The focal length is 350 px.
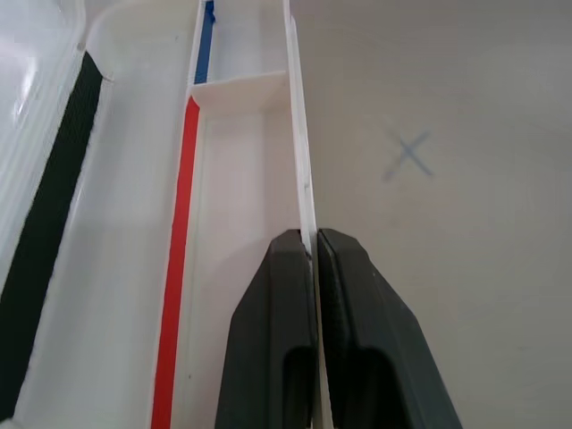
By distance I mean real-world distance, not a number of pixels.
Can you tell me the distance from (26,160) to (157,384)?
89 mm

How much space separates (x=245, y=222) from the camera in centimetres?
11.8

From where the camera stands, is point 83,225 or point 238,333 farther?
point 83,225

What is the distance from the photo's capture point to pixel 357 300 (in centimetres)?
6.6

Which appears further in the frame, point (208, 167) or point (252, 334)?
point (208, 167)

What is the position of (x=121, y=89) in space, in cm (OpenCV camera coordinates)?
(-7.3, -5.6, 15.5)

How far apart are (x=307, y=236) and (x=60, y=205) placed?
9.4cm

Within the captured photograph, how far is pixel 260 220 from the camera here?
118 mm

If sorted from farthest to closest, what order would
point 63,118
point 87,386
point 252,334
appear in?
1. point 63,118
2. point 87,386
3. point 252,334

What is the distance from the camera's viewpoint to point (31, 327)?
0.357ft

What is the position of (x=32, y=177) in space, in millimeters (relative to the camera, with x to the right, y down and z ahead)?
(-87, -13, 119)

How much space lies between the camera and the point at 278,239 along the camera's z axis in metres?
0.087

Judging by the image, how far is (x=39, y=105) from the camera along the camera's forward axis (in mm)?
128

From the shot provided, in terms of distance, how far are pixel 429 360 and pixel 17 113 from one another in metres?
0.148

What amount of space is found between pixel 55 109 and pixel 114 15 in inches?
2.27

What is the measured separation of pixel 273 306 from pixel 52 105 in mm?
124

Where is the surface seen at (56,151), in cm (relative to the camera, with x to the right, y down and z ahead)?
(-8.5, -2.4, 12.9)

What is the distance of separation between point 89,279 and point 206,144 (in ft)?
0.208

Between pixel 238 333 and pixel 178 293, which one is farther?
pixel 178 293

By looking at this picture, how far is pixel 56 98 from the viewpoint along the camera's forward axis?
134 mm

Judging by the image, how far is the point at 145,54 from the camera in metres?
0.160

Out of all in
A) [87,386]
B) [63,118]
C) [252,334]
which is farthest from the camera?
[63,118]

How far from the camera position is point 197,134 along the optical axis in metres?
0.136
